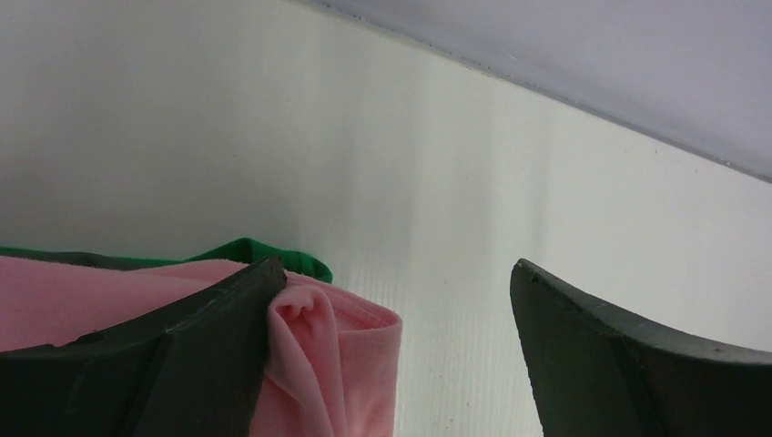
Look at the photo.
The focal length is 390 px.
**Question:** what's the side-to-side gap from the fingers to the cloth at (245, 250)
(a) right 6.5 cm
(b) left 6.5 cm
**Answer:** b

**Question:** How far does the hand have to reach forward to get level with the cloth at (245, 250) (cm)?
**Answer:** 1.9 cm

